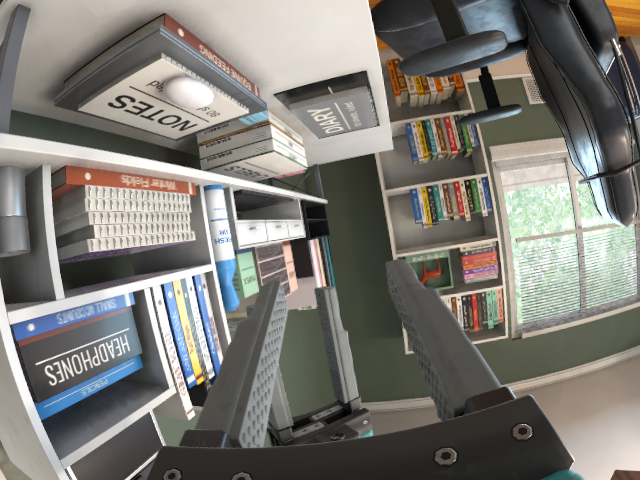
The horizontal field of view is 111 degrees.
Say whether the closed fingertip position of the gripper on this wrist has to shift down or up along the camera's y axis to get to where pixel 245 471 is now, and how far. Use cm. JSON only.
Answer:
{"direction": "down", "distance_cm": 2.0}

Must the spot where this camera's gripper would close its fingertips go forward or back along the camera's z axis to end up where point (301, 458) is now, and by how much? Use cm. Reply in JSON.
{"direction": "back", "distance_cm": 11.4}

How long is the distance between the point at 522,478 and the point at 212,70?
51.0 cm

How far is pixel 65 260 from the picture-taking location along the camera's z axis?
1.175 ft

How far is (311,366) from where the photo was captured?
68.84 inches

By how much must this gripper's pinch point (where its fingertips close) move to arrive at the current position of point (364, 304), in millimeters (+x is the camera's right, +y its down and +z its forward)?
(291, 410, 2001)

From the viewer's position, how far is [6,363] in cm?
19.2

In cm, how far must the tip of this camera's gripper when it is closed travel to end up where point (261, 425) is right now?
8.9

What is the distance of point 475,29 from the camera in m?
0.795

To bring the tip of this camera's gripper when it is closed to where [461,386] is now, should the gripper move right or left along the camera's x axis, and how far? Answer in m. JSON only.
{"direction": "right", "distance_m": 0.028}

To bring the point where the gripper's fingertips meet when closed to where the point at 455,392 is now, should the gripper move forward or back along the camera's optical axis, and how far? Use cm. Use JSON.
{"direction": "back", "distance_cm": 9.4}

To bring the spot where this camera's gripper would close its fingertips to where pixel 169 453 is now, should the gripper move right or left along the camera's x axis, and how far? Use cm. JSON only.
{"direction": "left", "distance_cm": 4.0}

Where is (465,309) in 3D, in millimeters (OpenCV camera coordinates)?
(836, 399, 1736)

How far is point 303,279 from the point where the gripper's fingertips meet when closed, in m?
1.010

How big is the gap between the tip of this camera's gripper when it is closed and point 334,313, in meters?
0.090

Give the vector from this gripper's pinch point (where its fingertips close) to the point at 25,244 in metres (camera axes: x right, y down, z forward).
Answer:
(-0.314, -0.019, 0.078)

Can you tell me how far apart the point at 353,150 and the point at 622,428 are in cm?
211.4

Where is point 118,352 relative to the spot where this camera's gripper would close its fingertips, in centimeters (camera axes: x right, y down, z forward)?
(-26.6, 12.1, 18.3)

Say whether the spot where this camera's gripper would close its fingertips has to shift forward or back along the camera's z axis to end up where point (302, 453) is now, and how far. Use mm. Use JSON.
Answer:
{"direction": "back", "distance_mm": 113}

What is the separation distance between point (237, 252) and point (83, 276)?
1.119ft
